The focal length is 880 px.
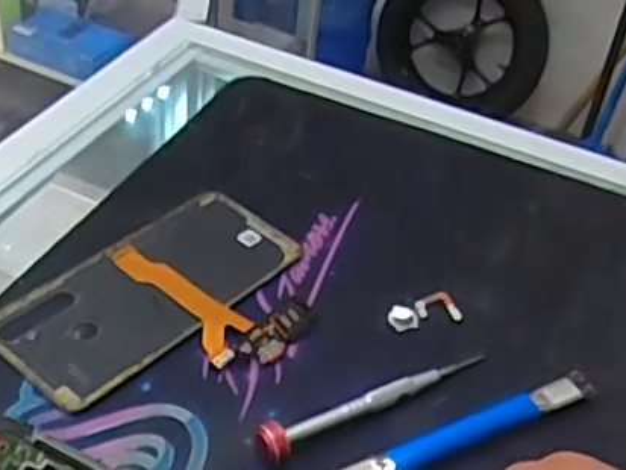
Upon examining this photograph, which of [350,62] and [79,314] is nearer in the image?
[79,314]

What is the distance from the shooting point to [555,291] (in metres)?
0.468

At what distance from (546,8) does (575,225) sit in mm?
2051

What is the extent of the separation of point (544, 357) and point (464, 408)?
0.055 meters

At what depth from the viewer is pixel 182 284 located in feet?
1.432

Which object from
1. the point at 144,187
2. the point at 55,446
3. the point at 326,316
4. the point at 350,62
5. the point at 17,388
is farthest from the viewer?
the point at 350,62

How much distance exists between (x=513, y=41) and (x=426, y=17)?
0.265m

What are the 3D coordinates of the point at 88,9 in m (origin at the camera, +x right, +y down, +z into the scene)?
(-0.439, -0.441, 1.716)

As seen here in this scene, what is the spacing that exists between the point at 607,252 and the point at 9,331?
1.063 feet

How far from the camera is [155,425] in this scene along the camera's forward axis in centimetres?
37.5

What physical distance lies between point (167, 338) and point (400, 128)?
0.784 feet

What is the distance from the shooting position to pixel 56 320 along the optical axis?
1.354 feet

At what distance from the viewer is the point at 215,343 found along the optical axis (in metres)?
0.404

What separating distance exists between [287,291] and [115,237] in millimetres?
96

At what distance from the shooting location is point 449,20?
2.482 metres

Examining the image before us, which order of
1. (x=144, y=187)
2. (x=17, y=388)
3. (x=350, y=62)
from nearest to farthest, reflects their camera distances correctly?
(x=17, y=388), (x=144, y=187), (x=350, y=62)

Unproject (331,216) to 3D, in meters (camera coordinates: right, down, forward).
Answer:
(0.010, -0.011, 0.488)

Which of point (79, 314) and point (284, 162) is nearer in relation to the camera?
point (79, 314)

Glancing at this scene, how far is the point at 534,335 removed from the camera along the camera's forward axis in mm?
438

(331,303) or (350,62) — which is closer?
(331,303)

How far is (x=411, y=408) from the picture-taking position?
39.0cm

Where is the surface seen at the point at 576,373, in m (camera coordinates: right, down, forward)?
(0.122, 0.064, 0.406)

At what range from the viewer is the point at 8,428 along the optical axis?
0.612 ft
